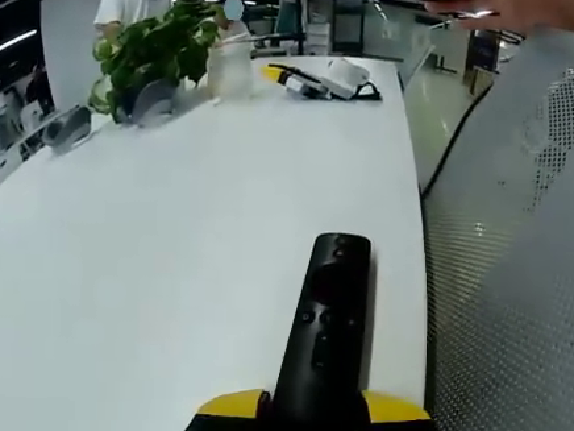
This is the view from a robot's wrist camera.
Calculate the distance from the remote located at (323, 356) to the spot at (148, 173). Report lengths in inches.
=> 11.9 inches.
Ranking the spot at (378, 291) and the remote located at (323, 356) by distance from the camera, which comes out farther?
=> The spot at (378, 291).
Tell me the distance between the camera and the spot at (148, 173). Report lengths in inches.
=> 12.3 inches.
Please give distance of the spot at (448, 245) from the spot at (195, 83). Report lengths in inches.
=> 26.4 inches.
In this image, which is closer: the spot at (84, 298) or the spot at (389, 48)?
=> The spot at (84, 298).
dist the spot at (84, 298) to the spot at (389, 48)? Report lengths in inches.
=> 222.0 inches.
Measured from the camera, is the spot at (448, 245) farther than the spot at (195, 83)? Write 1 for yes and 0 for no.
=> 0
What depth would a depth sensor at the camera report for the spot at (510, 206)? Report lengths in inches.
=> 4.9 inches.
